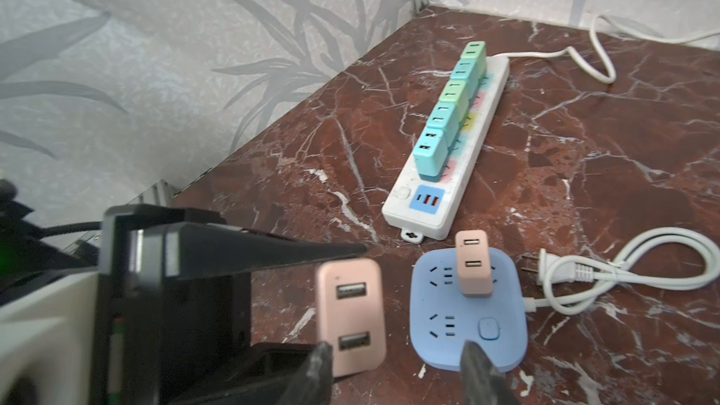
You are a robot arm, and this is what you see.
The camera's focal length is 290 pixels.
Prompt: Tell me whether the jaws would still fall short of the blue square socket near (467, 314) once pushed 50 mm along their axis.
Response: yes

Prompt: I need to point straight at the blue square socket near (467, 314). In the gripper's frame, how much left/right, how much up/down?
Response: Shift 0.067 m right and 0.114 m down.

